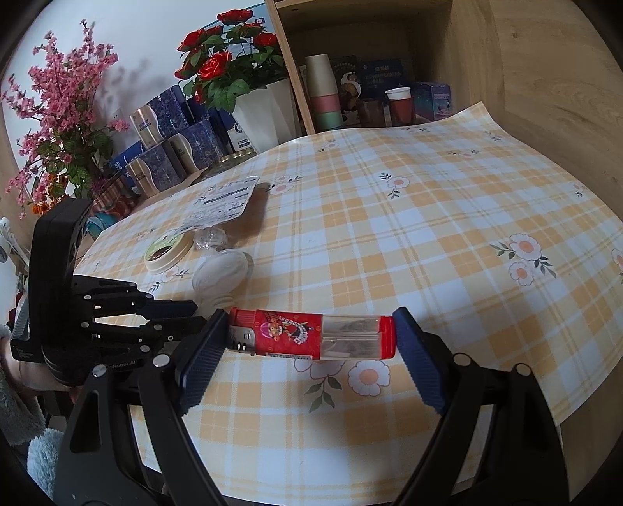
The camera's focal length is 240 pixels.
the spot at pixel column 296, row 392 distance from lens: 137 mm.
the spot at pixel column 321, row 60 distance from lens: 417 mm.
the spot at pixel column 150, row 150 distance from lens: 633 mm.
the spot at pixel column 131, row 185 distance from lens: 747 mm.
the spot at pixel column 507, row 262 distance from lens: 159 mm.
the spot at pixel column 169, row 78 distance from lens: 629 mm.
